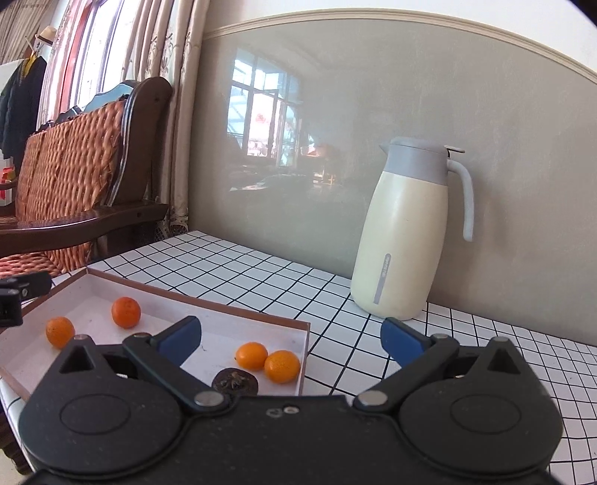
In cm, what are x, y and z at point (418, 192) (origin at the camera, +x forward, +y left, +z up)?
(35.6, -17.9, 8.6)

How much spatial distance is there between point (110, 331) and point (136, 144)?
1.631ft

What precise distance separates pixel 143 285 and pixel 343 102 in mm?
490

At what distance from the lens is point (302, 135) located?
55.7cm

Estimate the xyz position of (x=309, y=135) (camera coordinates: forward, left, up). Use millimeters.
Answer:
(550, -38, 250)

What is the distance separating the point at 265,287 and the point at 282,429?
0.43 metres

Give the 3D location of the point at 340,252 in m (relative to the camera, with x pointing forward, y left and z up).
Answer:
(0.581, -0.104, 0.004)

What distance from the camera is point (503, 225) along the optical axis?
412mm

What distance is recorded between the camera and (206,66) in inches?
24.25

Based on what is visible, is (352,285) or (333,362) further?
(352,285)

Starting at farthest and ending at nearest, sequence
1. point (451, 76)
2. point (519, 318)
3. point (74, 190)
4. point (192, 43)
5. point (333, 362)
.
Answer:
point (74, 190), point (192, 43), point (519, 318), point (451, 76), point (333, 362)

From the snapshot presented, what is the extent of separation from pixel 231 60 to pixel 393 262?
62.4 centimetres

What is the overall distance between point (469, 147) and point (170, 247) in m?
0.65

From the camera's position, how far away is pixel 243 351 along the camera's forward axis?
0.28m

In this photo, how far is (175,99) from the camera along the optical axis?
616 mm

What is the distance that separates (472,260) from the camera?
457 millimetres

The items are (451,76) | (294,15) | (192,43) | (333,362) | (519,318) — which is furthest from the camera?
(192,43)

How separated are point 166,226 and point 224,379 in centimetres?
60.5

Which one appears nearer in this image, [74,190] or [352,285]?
[352,285]

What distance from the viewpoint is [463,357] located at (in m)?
0.07

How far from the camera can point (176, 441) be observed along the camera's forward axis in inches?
1.65

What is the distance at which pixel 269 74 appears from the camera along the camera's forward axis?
549 mm
